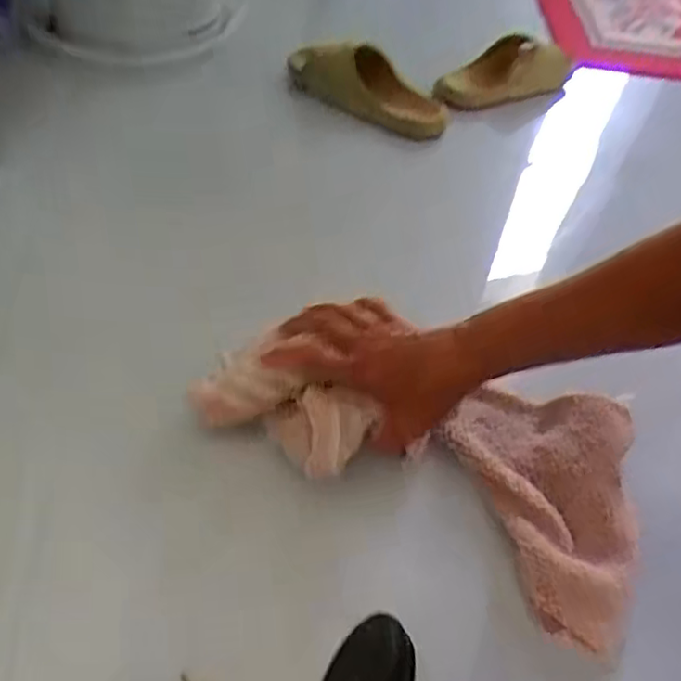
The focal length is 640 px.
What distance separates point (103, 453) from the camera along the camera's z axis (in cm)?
56.3

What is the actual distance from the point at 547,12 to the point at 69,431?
3.710ft

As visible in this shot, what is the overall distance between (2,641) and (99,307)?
0.737 m

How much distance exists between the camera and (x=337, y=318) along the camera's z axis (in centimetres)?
53.6

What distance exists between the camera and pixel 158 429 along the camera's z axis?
0.561 m

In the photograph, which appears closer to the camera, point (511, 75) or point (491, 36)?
point (511, 75)

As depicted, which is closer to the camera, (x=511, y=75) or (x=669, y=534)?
(x=669, y=534)

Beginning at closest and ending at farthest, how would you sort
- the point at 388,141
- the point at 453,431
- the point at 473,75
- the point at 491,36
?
the point at 453,431 < the point at 388,141 < the point at 473,75 < the point at 491,36

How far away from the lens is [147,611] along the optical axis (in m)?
0.600

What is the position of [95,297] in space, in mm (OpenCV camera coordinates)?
(-459, -81, 1191)

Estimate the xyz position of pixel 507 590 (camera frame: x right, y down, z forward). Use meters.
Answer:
(0.160, 0.239, 0.610)

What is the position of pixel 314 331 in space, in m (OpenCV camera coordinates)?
(-0.021, -0.007, 0.534)

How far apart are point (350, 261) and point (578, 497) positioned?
670mm

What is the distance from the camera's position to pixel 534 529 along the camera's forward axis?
50.8 cm

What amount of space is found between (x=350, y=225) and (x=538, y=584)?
2.159 ft

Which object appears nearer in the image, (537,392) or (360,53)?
(537,392)

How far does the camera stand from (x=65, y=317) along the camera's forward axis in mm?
1212

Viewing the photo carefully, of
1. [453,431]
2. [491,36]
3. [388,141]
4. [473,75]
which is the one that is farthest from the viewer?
[491,36]

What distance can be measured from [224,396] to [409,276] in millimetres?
741

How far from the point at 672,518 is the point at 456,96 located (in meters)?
0.688

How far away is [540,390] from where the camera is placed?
0.600 metres

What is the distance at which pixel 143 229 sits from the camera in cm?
105.9

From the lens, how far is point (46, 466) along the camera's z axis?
1.832 ft
